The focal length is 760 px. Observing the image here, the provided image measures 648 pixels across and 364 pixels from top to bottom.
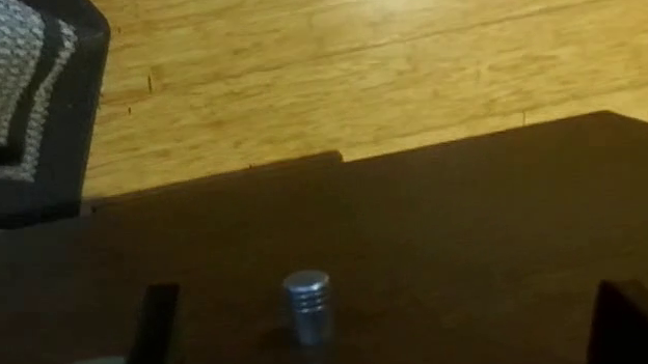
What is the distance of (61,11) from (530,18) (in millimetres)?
667

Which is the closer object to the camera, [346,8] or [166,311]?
[166,311]

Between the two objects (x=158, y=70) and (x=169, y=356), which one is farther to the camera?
(x=158, y=70)

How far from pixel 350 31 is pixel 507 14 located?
0.759ft

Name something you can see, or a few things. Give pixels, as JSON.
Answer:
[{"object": "silver knob", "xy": [308, 305]}]

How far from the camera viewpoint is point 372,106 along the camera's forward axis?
114.4cm

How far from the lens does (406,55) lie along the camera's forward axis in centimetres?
113.7

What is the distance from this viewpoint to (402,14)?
3.677ft

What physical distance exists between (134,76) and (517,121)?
0.576 metres

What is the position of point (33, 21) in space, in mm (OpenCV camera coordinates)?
(-367, -204, 944)

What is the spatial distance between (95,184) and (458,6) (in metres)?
0.585

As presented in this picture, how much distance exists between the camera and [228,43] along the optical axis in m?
1.080

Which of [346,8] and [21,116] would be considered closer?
[21,116]

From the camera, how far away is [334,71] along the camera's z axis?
112.0cm

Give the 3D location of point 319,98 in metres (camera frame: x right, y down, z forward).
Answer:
(-0.009, -0.122, 1.126)

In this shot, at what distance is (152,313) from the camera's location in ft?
0.460

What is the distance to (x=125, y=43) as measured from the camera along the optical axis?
3.455 feet

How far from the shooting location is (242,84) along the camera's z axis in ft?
3.604
